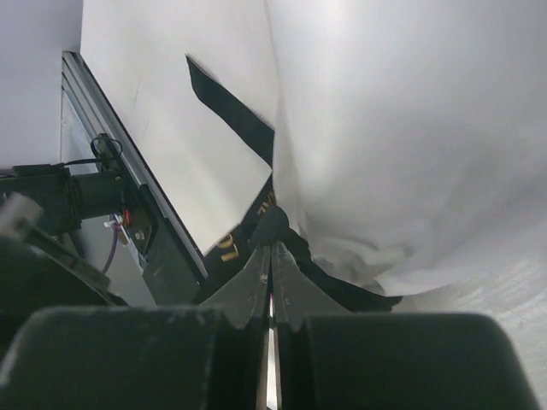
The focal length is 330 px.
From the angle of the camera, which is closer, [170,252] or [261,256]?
[261,256]

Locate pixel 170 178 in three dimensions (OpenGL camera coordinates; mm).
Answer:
(-123, 36, -395)

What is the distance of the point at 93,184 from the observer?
1.459ft

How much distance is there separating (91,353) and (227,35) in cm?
29.3

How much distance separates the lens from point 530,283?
0.157 metres

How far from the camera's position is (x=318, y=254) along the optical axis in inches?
6.93

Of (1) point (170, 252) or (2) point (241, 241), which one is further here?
(1) point (170, 252)

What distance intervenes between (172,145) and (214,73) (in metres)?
0.113

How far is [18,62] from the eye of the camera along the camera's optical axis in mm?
583

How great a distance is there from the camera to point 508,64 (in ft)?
0.465

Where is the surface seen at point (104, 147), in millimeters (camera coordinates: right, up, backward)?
(-252, 92, -492)

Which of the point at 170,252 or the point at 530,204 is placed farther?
the point at 170,252

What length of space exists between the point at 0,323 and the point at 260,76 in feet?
0.718

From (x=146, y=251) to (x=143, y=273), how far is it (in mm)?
52

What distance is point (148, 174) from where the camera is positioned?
44.7 cm

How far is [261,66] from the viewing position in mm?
254

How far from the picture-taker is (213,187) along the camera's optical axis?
33.2 cm

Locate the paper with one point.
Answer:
(385, 128)
